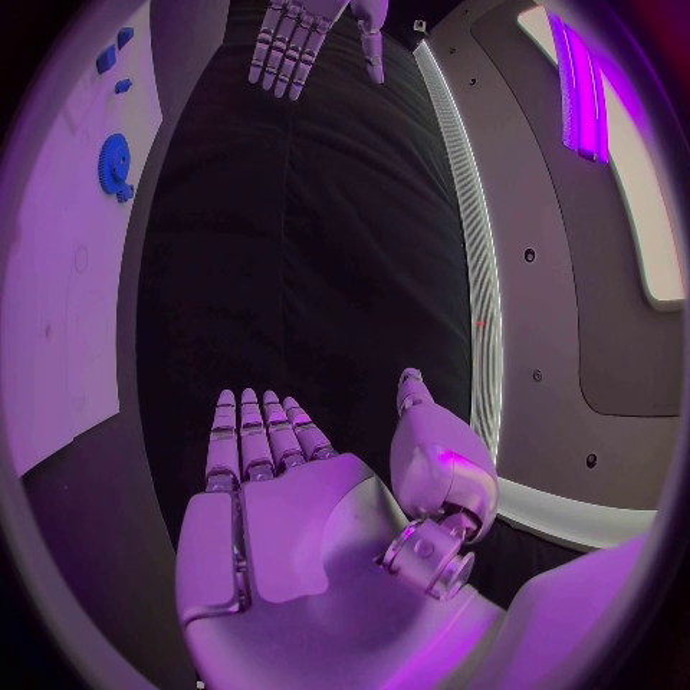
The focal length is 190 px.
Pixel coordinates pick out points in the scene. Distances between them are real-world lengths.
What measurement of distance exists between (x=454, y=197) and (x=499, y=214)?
0.451m

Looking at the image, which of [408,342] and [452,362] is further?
[452,362]

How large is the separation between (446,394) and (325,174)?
1228mm

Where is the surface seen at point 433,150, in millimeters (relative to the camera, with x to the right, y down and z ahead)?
(835, -1393, 1273)

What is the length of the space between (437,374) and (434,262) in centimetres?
57.3

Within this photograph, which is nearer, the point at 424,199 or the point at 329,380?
the point at 329,380

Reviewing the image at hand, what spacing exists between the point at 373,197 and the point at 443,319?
2.423 feet

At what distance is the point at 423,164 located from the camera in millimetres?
1160

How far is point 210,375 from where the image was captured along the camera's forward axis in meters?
0.481

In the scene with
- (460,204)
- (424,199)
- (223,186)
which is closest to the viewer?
(223,186)

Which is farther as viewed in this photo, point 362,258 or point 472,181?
point 472,181

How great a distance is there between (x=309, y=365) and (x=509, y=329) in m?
1.528

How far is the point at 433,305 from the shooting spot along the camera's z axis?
107.9 centimetres

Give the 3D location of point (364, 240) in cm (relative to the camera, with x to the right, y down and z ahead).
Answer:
(10.9, -37.3, 81.8)

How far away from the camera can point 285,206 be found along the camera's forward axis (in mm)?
628

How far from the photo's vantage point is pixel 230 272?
20.76 inches

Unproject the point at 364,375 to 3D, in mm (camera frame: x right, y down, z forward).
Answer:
(100, 106, 792)

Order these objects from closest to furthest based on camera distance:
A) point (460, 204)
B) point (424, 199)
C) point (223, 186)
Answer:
point (223, 186) < point (424, 199) < point (460, 204)

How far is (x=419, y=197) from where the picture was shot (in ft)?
3.579

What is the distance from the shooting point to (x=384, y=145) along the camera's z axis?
94.2 centimetres

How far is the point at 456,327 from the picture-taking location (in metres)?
1.230

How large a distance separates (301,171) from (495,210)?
1535 millimetres

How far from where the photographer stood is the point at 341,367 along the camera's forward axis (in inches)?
28.97
